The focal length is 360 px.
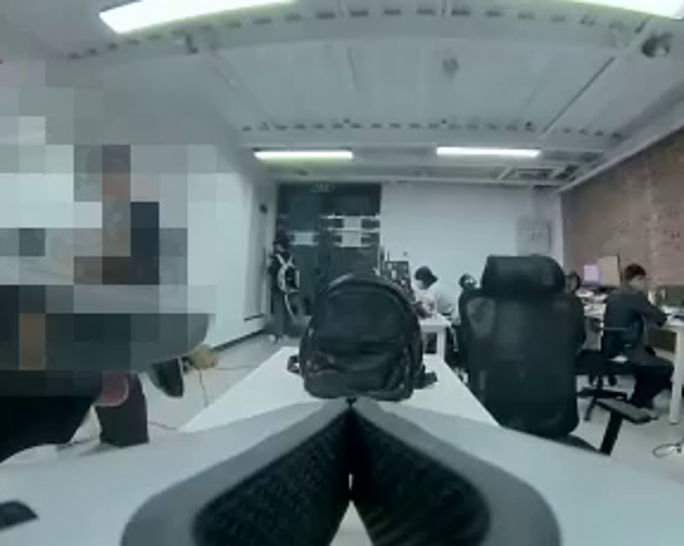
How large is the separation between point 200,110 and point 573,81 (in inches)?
153.00

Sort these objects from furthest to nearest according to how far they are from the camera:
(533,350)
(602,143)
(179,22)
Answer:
1. (602,143)
2. (179,22)
3. (533,350)

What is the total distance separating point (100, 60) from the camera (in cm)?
246.1

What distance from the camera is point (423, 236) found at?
493.6 centimetres

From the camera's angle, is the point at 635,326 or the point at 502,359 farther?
the point at 635,326

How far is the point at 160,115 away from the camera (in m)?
3.729

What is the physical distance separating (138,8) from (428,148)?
365.6 centimetres

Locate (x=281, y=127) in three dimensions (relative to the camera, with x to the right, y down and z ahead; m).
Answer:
(-0.783, -1.841, 4.285)

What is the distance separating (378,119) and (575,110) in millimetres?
2212

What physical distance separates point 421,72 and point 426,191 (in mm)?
2279

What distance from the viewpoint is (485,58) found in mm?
2520

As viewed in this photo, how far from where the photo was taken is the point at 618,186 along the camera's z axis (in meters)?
3.650

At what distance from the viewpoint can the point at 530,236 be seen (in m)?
4.721

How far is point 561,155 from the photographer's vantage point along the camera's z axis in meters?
4.175

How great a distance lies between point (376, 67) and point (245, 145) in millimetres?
2250

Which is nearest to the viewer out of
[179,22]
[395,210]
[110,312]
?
[110,312]

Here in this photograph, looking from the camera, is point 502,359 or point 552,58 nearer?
point 502,359

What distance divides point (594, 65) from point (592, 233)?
8.764 ft

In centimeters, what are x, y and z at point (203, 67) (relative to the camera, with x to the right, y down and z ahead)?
(-129.6, -185.0, 285.0)

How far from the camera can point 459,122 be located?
12.505 feet

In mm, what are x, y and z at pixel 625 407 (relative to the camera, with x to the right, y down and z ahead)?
(937, 476, 994)

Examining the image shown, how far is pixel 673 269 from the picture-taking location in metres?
2.755
